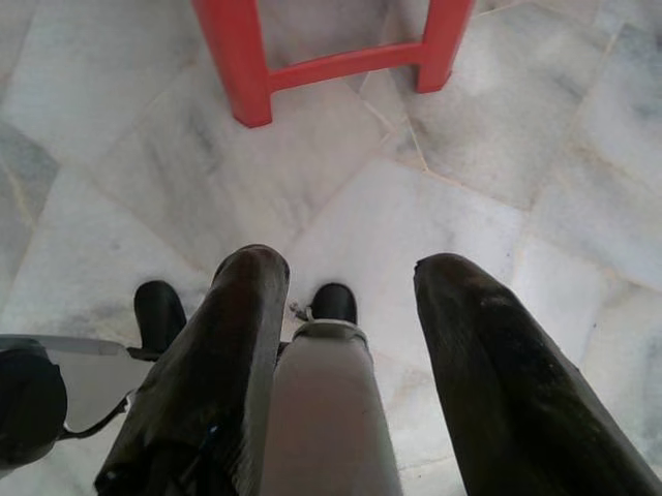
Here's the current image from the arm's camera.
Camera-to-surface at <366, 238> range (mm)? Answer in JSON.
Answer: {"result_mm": 644}
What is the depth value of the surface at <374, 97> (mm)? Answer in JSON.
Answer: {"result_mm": 651}
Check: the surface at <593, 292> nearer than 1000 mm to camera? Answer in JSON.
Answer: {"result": true}
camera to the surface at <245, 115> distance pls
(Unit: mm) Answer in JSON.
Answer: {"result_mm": 607}
